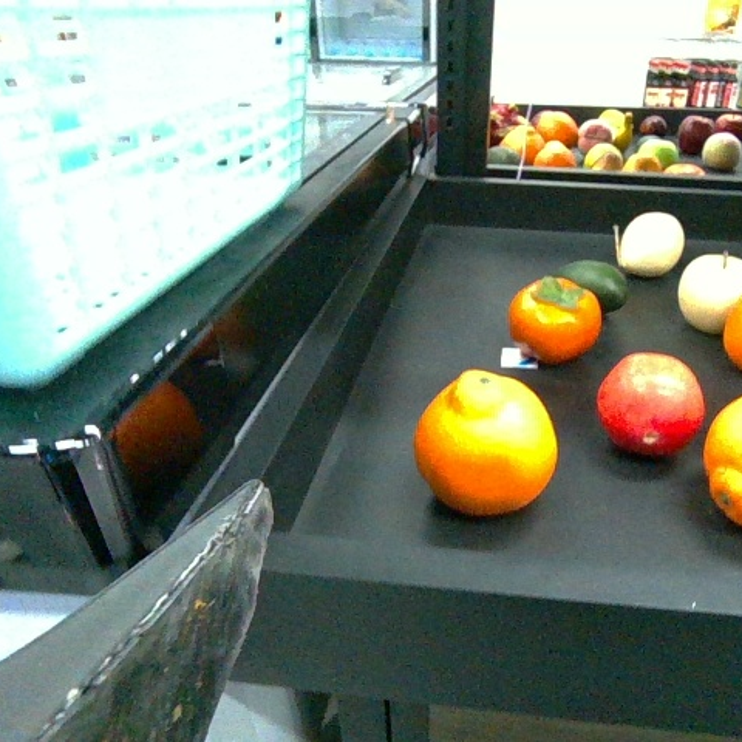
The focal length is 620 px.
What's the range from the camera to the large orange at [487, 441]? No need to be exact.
Maybe 383 mm.
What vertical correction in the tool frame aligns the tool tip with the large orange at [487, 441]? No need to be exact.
Go 157 mm down.
